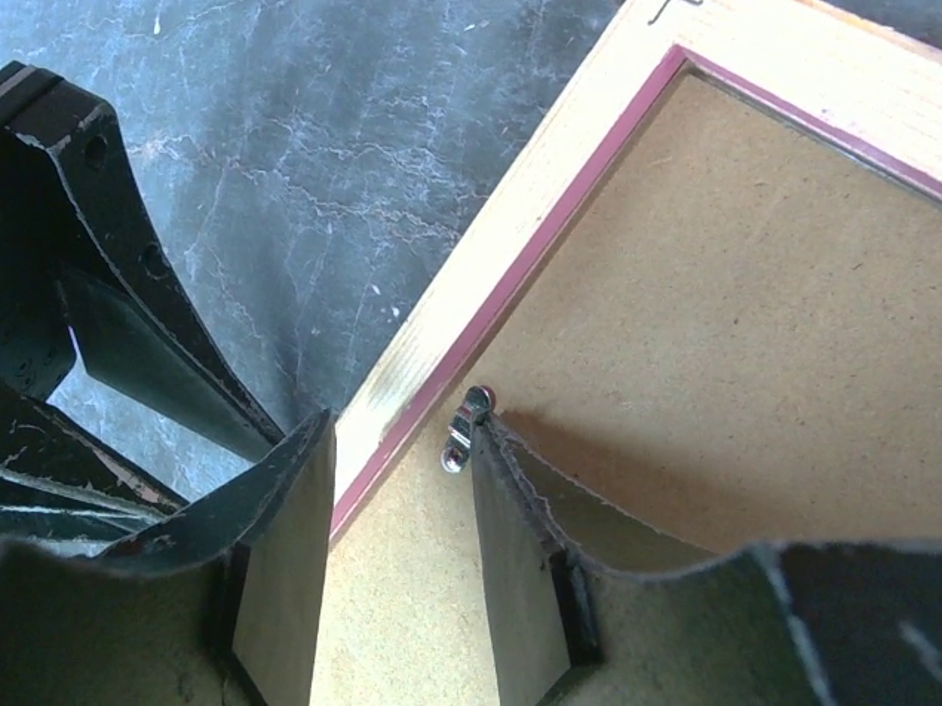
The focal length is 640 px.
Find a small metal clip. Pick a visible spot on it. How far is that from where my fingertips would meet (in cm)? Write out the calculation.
Where the fingertips would meet: pixel (402, 424), depth ≈ 15.0 cm
Small metal clip: pixel (453, 462), depth ≈ 16.1 cm
Ahead = object depth - fingertip depth = 16.1 - 15.0 = 1.1 cm
Right of the fingertips ≈ 1.3 cm
Down from the fingertips ≈ 1.1 cm
Distance = √(ahead² + right² + down²) = √(1.1² + 1.3² + 1.1²) = 2.0 cm
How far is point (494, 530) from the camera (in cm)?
10.5
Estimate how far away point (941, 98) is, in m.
0.100
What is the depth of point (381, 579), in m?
0.173
